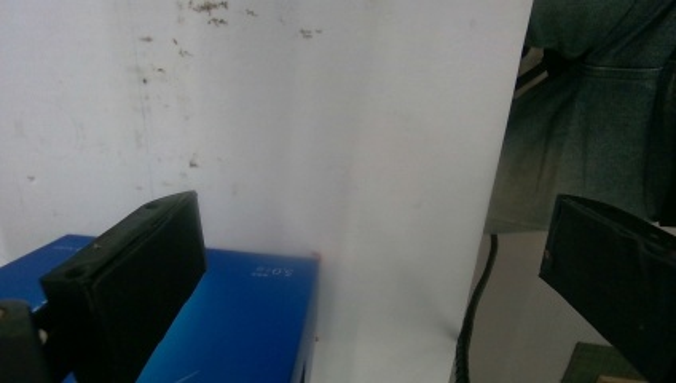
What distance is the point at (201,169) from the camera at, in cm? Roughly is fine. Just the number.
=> 30
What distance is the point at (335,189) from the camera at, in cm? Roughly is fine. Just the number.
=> 30
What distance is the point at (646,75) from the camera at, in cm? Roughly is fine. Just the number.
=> 35
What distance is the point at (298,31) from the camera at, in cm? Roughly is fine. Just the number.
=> 26
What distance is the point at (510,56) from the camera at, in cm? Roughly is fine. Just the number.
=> 26
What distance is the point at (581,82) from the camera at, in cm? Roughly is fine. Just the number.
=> 41
